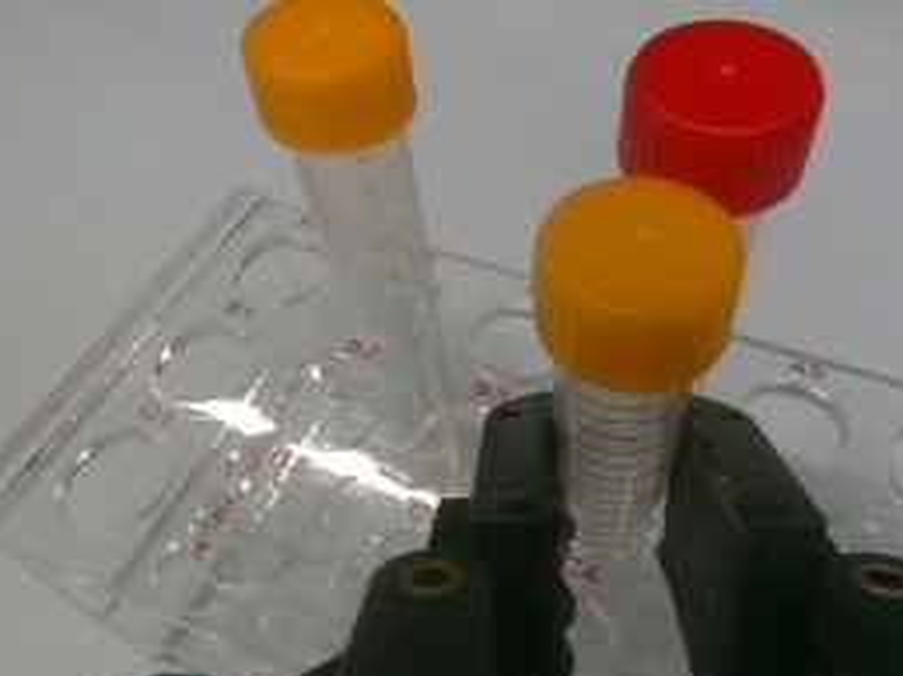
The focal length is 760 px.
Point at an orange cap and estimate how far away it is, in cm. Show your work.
Pixel: (323, 50)
Edges: (250, 77), (411, 77)
Apparent size = 411 - 250 = 161 px
Actual size ~ 1.9 cm
Distance from the camera = focal length * actual size / apparent size = 760 * 1.9 / 161 = 9.0 cm
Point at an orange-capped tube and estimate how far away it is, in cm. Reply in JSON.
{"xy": [638, 246], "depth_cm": 6.1}
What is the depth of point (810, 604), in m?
0.074
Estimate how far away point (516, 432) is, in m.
0.091
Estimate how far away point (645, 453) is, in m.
0.086
